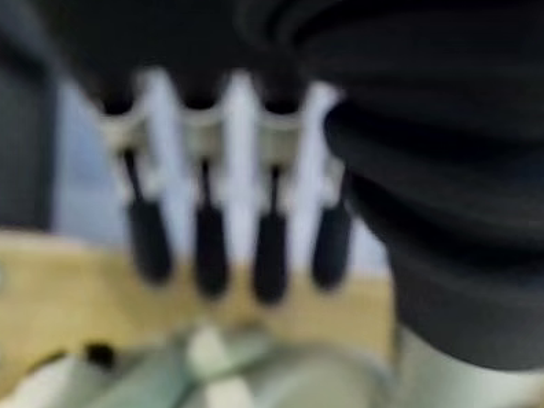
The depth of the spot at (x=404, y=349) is 101 mm.
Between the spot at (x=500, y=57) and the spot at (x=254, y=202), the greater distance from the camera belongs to the spot at (x=254, y=202).
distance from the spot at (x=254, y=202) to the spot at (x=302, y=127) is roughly 32 mm
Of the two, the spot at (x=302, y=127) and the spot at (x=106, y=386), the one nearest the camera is the spot at (x=106, y=386).
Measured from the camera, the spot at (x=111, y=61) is 100 mm away.
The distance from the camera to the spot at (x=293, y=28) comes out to 72 mm.
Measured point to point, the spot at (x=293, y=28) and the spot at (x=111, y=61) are 48 mm apart.
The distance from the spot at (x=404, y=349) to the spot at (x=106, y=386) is 78 mm.
